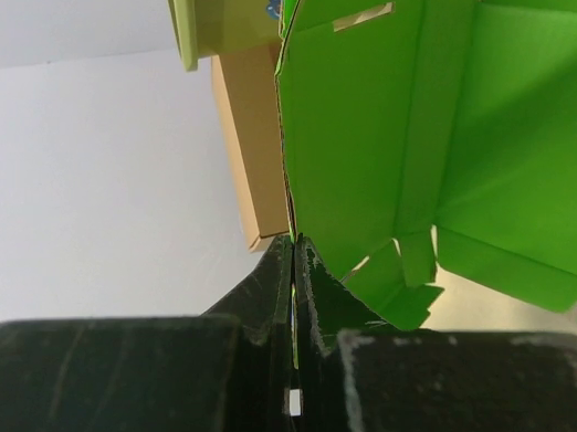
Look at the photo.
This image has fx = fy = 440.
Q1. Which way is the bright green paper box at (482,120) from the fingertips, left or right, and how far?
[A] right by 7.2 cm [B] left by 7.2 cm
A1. A

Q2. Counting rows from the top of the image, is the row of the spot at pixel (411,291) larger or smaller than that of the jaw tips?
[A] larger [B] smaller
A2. A

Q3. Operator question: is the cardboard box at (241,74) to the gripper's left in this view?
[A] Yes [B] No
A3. A

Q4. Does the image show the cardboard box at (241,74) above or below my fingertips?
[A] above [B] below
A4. A

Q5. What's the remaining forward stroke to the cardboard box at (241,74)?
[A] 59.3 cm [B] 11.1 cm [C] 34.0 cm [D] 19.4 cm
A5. C

